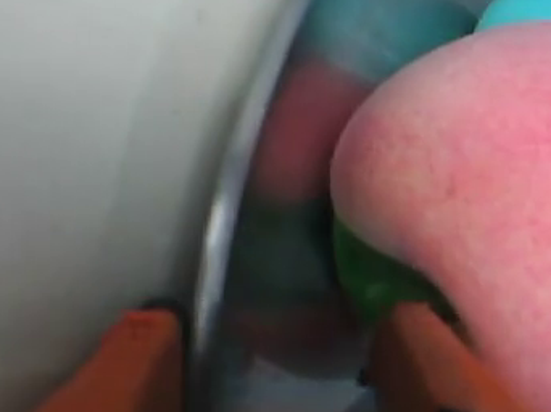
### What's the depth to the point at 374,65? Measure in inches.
I'd say 6.0 in.

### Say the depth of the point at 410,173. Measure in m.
The depth is 0.123 m.

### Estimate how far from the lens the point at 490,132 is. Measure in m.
Maybe 0.120 m.

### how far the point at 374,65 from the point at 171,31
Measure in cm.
The distance is about 4.6 cm.

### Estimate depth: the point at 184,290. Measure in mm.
I'd estimate 128 mm.

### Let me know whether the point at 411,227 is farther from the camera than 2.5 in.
Yes.

